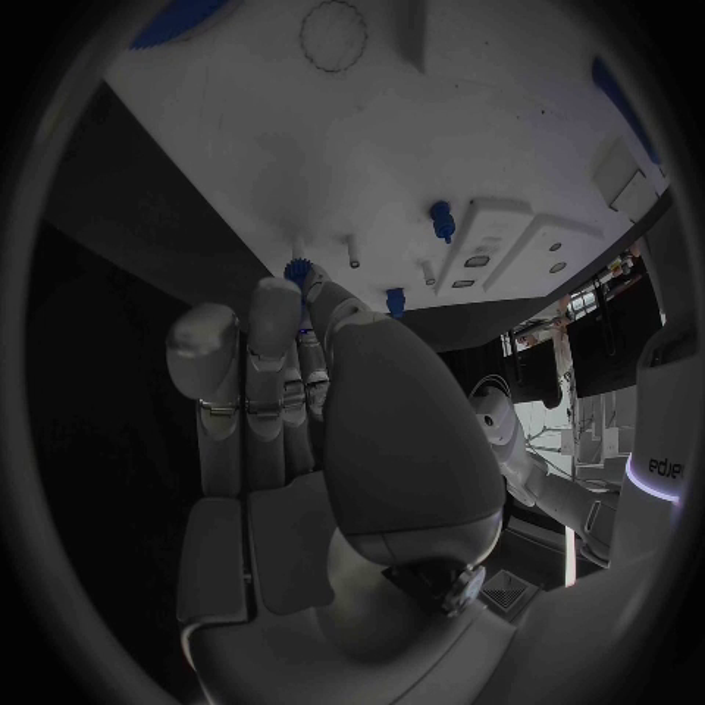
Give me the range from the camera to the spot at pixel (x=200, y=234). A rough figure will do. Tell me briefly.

Somewhere near 105 mm.

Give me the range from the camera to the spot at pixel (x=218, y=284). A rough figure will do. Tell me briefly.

Somewhere near 164 mm.

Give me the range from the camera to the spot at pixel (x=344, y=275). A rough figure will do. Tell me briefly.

Somewhere near 178 mm.

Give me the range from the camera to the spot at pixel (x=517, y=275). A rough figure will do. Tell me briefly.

Somewhere near 168 mm.

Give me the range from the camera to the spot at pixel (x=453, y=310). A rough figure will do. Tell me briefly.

Somewhere near 283 mm.

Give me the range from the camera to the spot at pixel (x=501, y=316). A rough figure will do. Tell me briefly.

Somewhere near 320 mm.

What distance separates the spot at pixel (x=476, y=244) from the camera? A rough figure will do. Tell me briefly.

128 mm.

